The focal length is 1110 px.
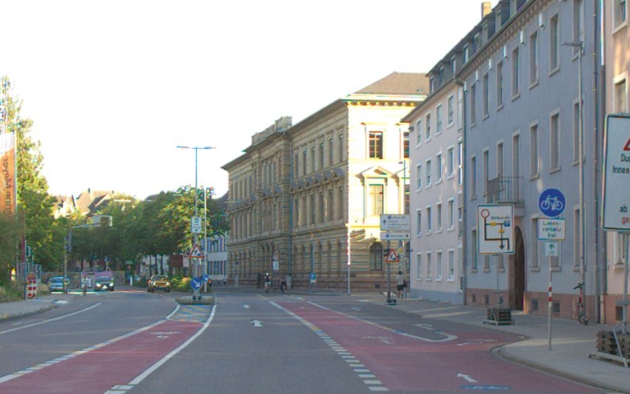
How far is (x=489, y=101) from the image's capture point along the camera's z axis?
51.0m

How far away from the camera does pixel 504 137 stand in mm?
48042

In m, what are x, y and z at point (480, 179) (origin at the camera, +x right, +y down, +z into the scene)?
(7.90, -0.81, 52.98)

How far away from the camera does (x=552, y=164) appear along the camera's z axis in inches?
1595

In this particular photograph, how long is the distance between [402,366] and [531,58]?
27.0 meters

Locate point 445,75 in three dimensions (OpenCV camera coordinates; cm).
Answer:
(777, -690, 6657)

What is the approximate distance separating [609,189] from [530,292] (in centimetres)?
2386

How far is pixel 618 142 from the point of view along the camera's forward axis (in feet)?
65.8

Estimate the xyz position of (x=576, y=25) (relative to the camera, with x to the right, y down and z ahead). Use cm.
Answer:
(887, -554, 3791)

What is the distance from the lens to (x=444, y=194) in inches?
2437

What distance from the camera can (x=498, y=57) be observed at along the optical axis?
49.5 metres

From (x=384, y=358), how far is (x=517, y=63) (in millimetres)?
27990

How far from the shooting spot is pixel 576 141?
37.7 metres

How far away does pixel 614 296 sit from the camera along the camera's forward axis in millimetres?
33450

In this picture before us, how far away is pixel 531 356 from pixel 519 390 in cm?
599

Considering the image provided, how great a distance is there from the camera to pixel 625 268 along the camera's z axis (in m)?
32.7
